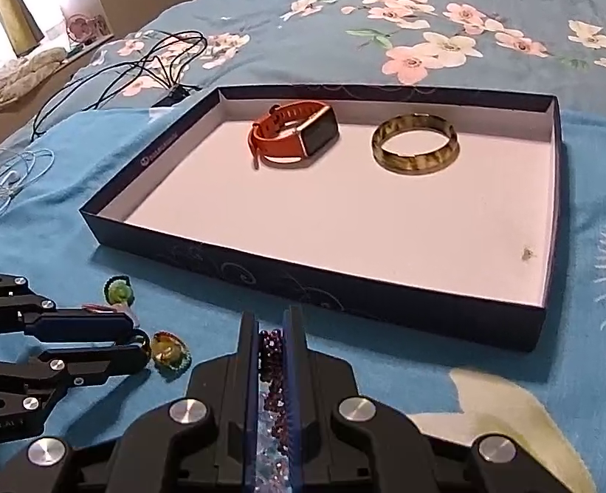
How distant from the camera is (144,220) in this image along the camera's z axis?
32.5cm

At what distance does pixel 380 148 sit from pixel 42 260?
272 mm

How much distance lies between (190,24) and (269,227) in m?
1.08

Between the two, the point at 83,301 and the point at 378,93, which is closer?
the point at 83,301

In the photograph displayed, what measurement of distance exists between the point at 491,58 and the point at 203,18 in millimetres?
897

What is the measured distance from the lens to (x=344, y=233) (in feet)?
0.88

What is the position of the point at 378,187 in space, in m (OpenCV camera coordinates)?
(0.049, -0.038, 0.291)

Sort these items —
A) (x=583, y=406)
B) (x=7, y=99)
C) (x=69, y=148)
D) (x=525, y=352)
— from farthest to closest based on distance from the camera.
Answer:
(x=7, y=99) > (x=69, y=148) > (x=525, y=352) > (x=583, y=406)

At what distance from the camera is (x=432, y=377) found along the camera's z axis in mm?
188

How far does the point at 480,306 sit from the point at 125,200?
0.27 meters

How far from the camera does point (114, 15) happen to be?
2209mm

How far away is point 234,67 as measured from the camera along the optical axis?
664 millimetres

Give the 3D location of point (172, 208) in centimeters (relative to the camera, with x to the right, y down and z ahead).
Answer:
(-9.8, -2.8, 32.9)

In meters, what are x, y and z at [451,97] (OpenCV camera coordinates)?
(0.111, -0.107, 0.309)

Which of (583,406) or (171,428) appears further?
(583,406)

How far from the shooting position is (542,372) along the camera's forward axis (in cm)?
17.4

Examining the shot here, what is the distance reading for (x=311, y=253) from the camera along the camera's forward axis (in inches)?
10.32

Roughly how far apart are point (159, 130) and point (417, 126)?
24.7 centimetres

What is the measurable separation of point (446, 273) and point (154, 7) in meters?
2.83

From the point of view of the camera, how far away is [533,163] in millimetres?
271

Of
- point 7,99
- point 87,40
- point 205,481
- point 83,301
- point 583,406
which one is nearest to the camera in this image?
point 205,481

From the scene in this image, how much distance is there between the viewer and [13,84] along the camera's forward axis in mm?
1806

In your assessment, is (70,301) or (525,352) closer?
(525,352)
